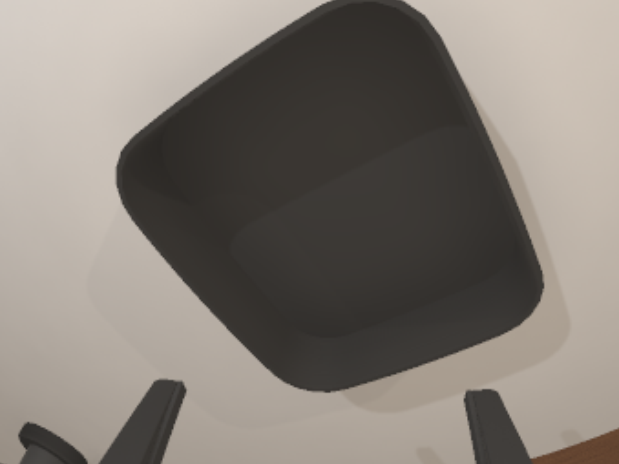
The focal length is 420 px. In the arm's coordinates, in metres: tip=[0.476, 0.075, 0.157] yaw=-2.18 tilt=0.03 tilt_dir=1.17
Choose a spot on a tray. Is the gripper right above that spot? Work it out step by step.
Tray: pixel (336, 200)
Going straight down, the gripper lands at: (343, 225)
Offset right in the picture ≈ -0.002 m
Offset up in the picture ≈ 0.012 m
Picture right, in the arm's axes = (cos(yaw), sin(yaw)) = (cos(-2.18), sin(-2.18)) = (-0.572, -0.820)
Picture up, in the arm's axes = (-sin(yaw), cos(yaw)) = (0.820, -0.572)
Move = offset right × picture right + offset up × picture up = -0.002 × (-0.572, -0.820) + 0.012 × (0.820, -0.572) = (0.011, -0.005) m
New position = tip + move = (0.476, 0.075) + (0.011, -0.005) = (0.487, 0.070) m
Distance to move = √(0.011² + (-0.005)²) = 0.012 m
Lined up (within 0.02 m)? 0.012 < 0.02, so yes
